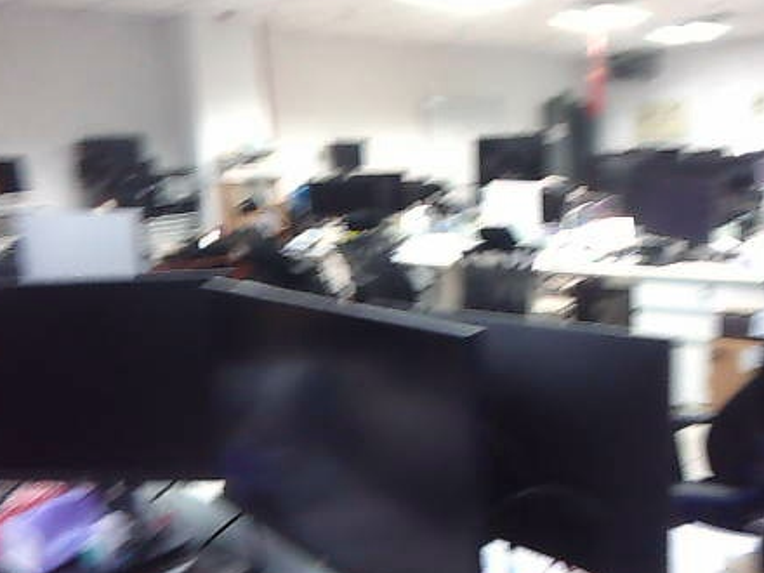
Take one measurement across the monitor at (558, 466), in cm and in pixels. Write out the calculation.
Real size ≈ 30.9 cm
Edge pixels: (552, 555), (570, 325)
Size in pixels = sqrt((570 - 552)^2 + (555 - 325)^2) = 231 px
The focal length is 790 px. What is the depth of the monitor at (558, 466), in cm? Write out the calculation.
Depth = focal length * real size / size in pixels = 790 * 30.9 / 231 = 105.7 cm
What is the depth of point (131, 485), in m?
1.268
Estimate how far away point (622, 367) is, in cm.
94.5
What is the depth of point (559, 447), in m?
1.012
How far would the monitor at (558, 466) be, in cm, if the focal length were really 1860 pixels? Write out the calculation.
Depth = focal length * real size / size in pixels = 1860 * 30.9 / 231 = 248.8 cm
